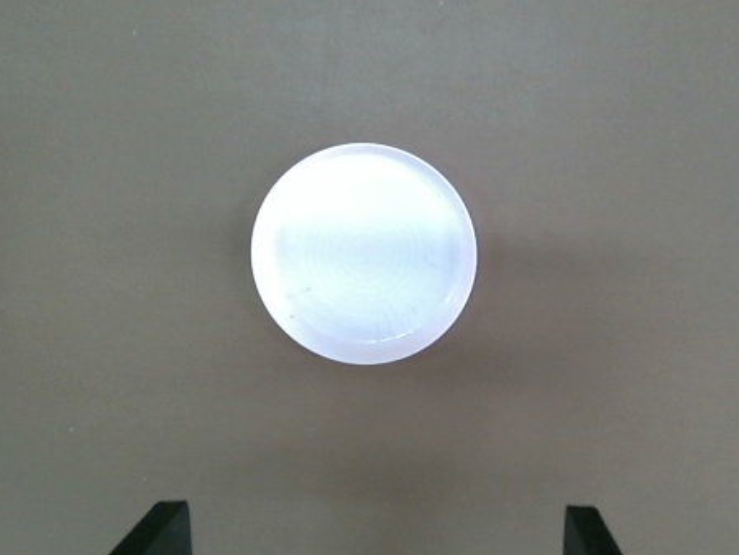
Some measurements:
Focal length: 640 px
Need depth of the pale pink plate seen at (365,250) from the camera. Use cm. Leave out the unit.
53.8

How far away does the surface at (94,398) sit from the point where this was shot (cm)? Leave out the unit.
58.7

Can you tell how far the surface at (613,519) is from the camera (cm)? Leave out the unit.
58.2

